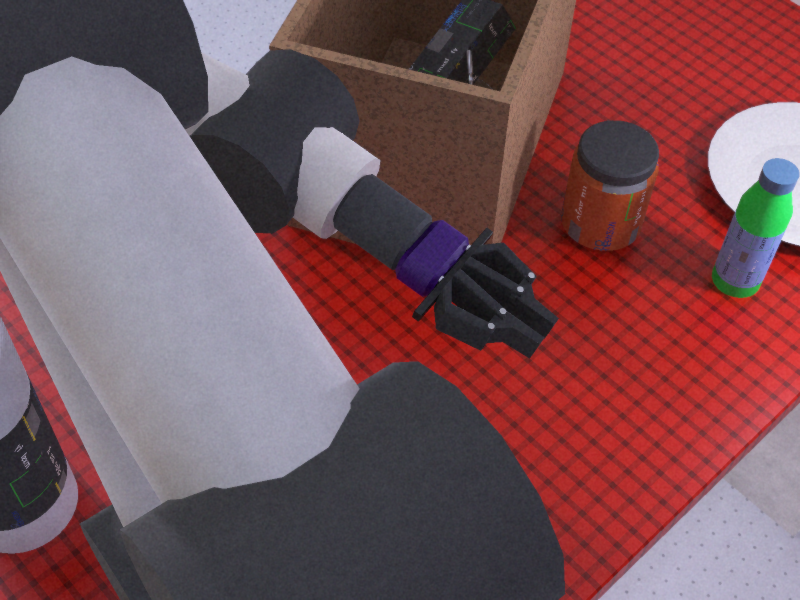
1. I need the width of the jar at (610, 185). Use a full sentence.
Edge to edge, the jar at (610, 185) spans 75 millimeters.
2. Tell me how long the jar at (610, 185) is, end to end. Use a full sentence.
The longest visible dimension of the jar at (610, 185) is 120 millimeters.
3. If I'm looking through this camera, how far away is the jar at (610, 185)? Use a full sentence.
The jar at (610, 185) has a depth from the camera of 987 millimeters.
